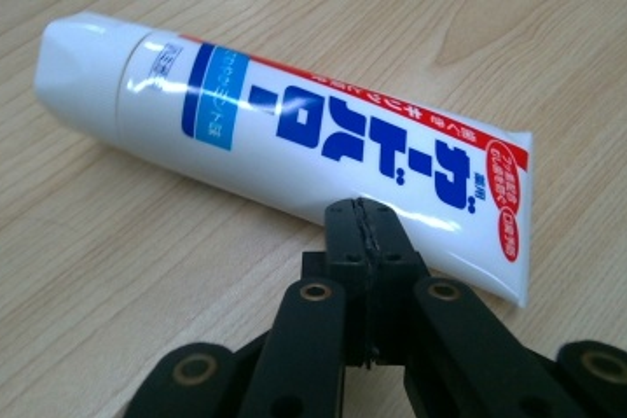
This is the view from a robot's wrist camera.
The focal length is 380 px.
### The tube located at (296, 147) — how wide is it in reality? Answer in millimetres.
41 millimeters

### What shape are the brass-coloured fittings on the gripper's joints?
Round rings

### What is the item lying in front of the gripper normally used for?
It holds toothpaste, which is used for brushing teeth.

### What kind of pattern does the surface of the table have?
Wood grain

